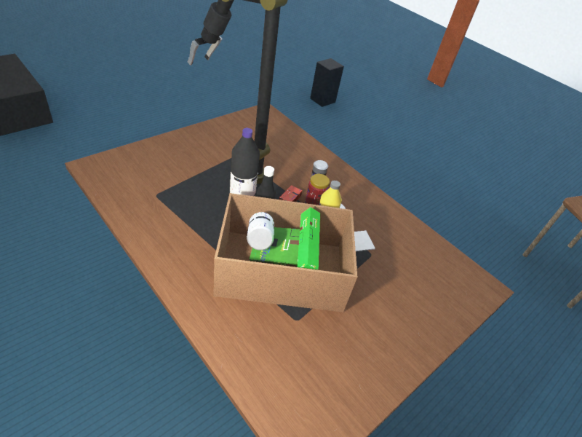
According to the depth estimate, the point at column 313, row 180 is 1.5 m from the camera.
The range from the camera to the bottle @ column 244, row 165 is 1.3 m.
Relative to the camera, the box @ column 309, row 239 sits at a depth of 1.2 m.
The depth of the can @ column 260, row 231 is 1.2 m.
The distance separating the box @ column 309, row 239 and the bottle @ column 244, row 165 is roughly 0.3 m.
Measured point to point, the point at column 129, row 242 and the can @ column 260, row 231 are 0.4 m apart.
